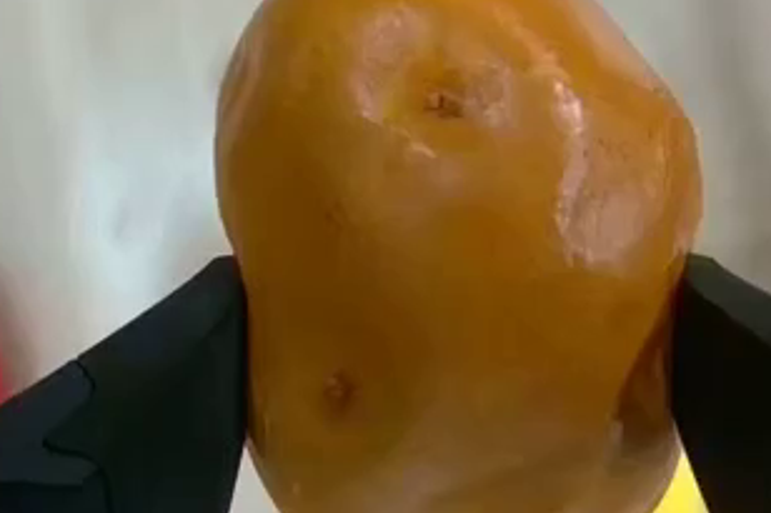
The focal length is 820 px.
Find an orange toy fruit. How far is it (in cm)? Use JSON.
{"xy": [456, 146], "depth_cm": 8.7}
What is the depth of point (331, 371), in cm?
9.1
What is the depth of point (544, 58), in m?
0.090
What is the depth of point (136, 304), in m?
0.252
